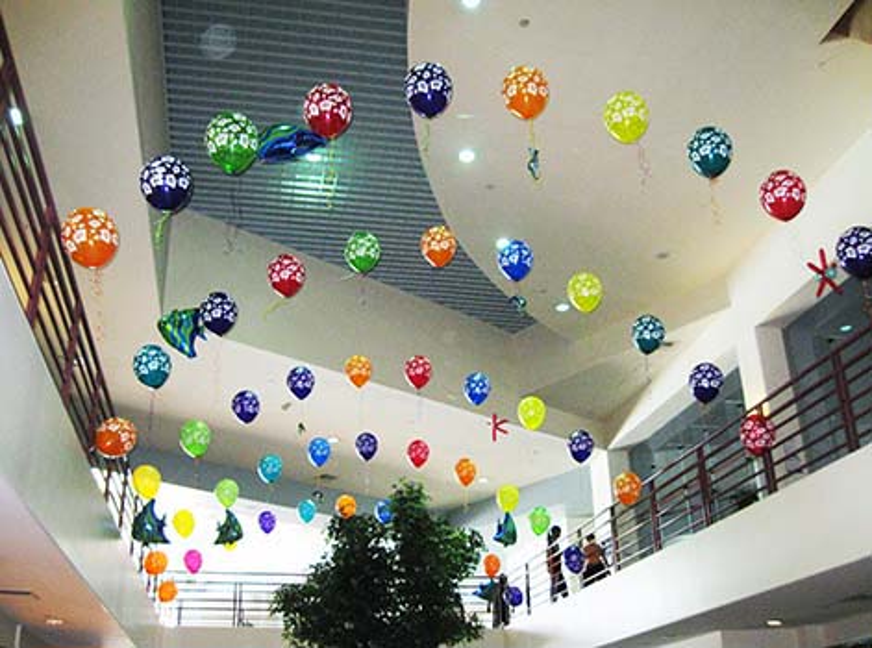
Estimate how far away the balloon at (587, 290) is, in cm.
824.2
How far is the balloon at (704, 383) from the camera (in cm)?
817.2
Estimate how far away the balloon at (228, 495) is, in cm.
1161.7
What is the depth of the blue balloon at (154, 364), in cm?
730.5
